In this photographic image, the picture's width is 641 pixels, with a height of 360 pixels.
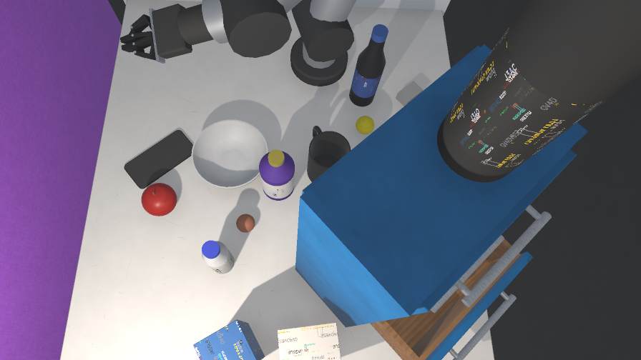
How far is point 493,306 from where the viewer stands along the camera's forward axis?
1528 mm

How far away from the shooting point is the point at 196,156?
2.909 feet

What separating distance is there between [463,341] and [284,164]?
0.50 meters

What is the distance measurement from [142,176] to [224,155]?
17.8 cm

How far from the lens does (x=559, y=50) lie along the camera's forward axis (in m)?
0.26

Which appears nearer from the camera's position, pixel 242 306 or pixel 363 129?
pixel 242 306

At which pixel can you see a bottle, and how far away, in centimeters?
(277,175), 79.2 centimeters

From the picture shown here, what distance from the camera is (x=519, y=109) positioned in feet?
1.02

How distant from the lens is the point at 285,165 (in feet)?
2.59

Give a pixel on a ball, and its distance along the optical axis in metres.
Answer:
(245, 223), 0.844 metres

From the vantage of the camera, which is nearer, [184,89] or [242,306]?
[242,306]

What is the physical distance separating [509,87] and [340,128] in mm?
678

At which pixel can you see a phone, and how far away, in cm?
[159,159], 91.1 cm

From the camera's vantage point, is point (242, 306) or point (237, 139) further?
point (237, 139)

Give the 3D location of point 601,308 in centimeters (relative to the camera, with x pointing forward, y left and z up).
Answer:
(155.2, -104.3, -47.7)

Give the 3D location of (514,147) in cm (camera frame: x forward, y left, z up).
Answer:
(35.3, -16.4, 2.8)

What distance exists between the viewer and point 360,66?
0.88m

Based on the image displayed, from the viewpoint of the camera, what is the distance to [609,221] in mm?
1676

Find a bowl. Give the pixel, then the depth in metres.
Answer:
(229, 153), 0.931 metres

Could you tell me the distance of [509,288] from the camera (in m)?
1.56

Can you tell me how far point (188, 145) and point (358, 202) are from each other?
619mm
